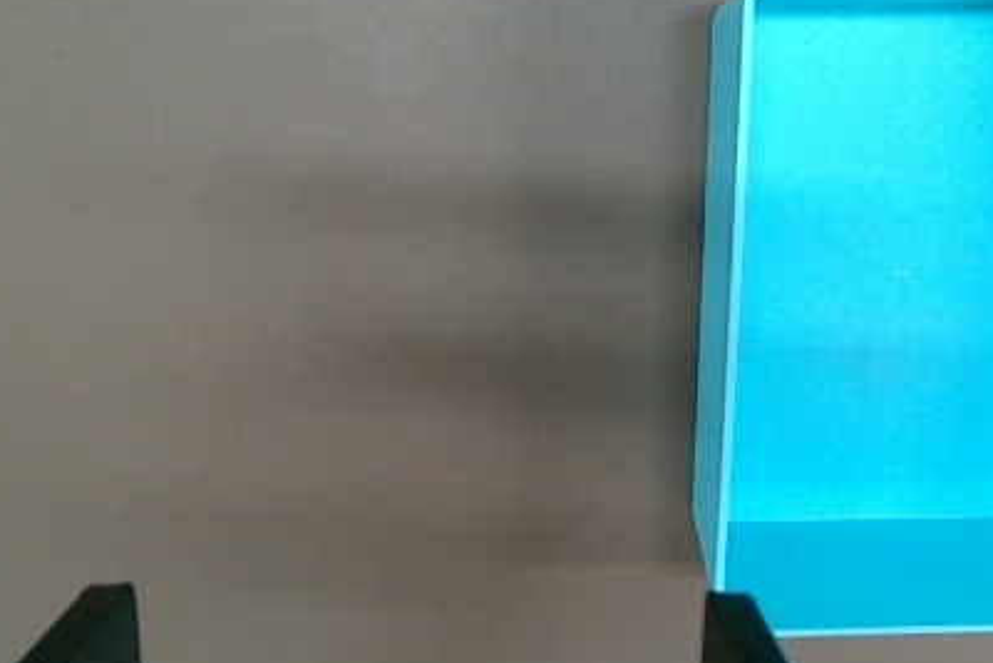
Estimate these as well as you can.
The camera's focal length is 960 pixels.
For the box at pixel (x=716, y=291), give the up-or-down offset from the gripper's boresight in the wrist image.
1.0 centimetres up

Looking down the gripper's axis, how far ahead of the tips is the box at pixel (x=716, y=291)?
32.3 centimetres

Tell me the sideways offset of the box at pixel (x=716, y=291) relative to the end effector.
12.7 centimetres right

